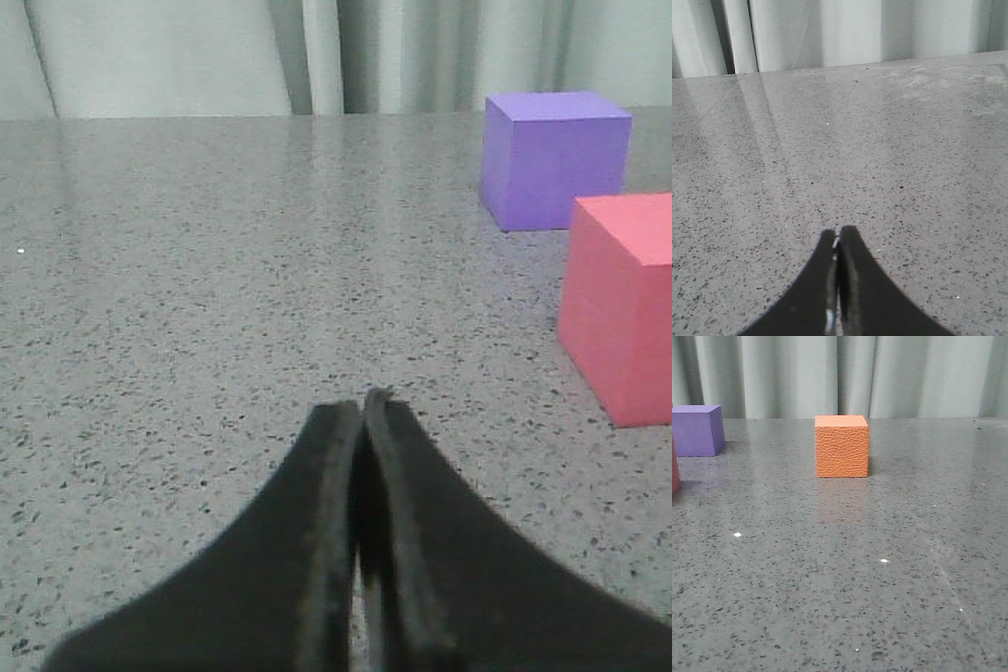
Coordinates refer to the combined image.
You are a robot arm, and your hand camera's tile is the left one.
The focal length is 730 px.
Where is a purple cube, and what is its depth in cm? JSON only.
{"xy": [554, 156], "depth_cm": 37.2}
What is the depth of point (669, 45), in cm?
62.0
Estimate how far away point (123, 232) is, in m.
0.397
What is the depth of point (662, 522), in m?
0.203
